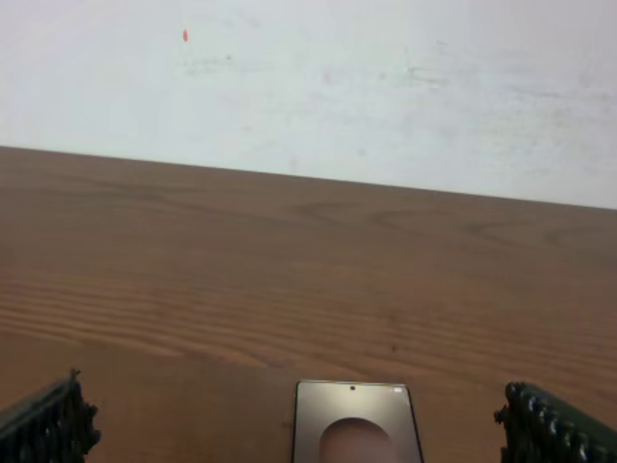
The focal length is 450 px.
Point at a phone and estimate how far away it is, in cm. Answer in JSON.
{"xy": [357, 459], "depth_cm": 26.4}
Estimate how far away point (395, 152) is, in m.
0.58
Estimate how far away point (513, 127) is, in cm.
55.8
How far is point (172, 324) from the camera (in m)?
0.35
